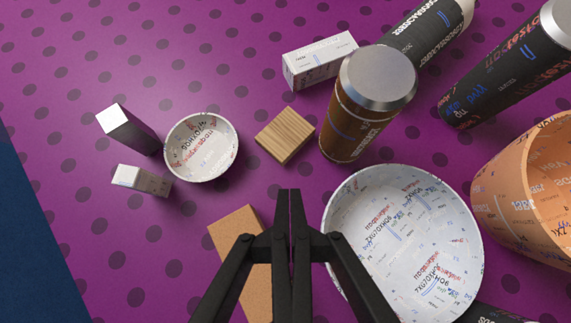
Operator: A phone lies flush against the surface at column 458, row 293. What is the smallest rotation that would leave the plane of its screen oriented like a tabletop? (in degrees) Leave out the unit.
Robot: 82
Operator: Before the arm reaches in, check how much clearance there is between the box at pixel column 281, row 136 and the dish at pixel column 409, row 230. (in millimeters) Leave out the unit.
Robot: 65
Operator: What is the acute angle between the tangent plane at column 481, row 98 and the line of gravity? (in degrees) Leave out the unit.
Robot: 0
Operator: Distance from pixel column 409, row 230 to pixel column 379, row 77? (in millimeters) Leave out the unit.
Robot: 171
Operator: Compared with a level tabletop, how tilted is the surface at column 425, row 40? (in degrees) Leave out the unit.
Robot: 26
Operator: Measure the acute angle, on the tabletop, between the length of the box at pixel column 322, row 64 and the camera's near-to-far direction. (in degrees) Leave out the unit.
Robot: 69
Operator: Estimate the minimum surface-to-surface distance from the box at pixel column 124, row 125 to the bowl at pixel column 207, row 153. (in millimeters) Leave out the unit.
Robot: 14
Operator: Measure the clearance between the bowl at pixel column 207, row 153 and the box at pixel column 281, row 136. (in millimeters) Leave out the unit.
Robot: 19
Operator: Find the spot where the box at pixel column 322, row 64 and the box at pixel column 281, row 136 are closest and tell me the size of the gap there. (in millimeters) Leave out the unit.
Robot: 28
